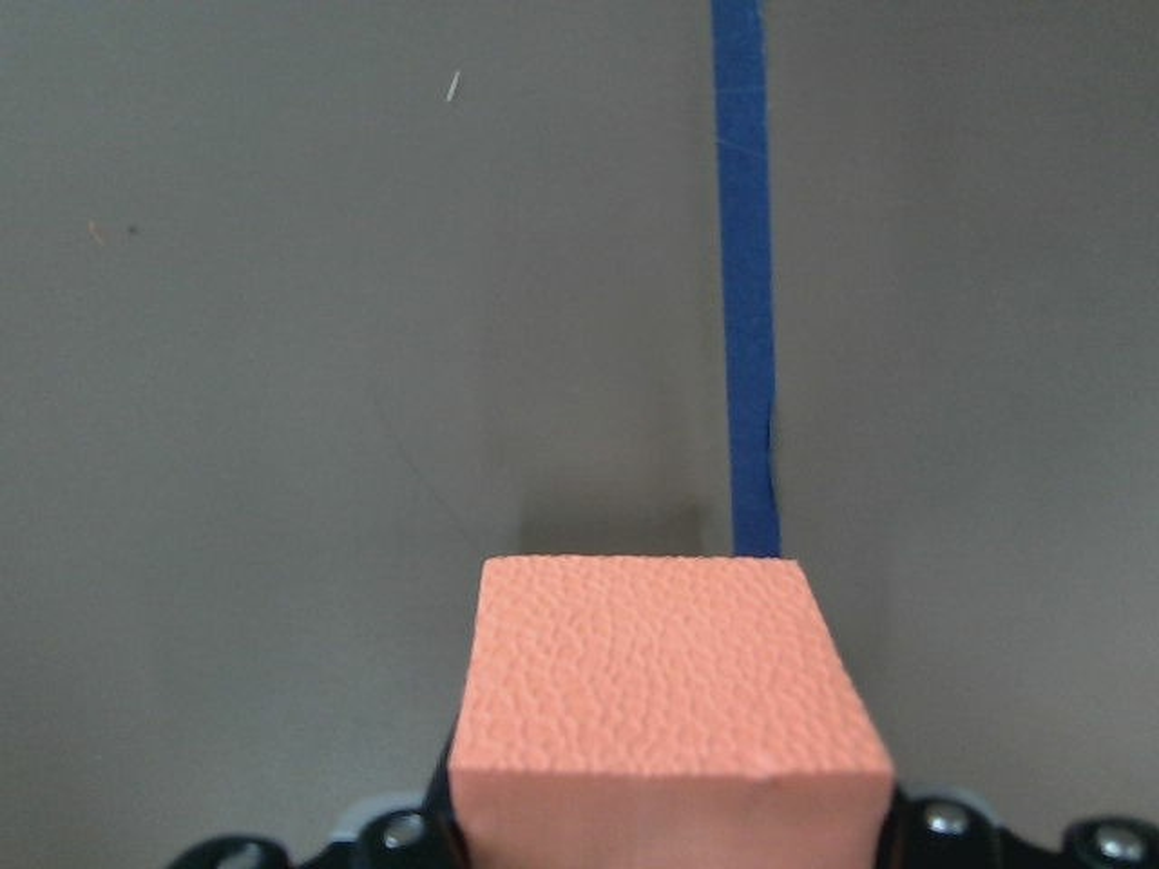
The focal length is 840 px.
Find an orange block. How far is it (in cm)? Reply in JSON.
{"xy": [665, 716], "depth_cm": 11.5}
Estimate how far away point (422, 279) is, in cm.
16.8
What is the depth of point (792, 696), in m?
0.120
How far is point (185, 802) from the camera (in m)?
0.186
